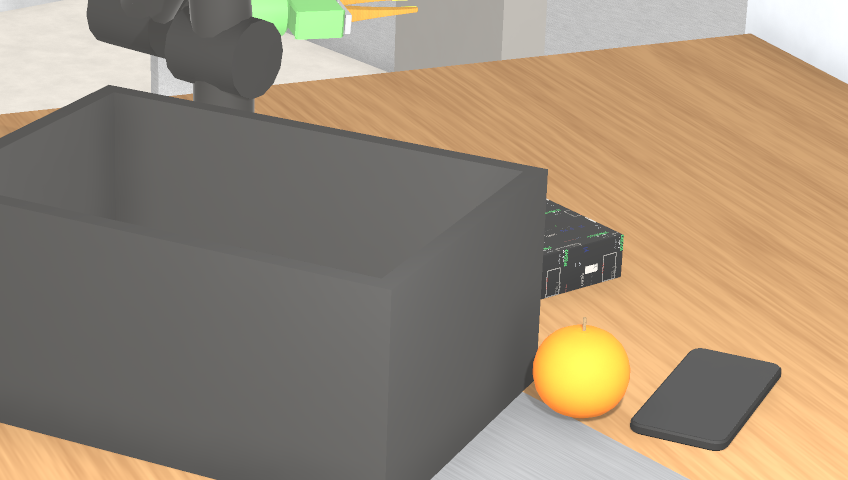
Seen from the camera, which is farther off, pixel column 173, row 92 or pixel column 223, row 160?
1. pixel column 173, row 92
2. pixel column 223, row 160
1
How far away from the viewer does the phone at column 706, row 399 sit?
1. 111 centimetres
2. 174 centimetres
2
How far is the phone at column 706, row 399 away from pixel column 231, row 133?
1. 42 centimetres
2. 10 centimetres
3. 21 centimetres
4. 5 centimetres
1
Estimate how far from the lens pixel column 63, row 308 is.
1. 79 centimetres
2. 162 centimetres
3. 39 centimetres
2
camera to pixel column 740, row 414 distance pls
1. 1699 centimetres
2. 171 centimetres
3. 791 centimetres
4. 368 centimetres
2
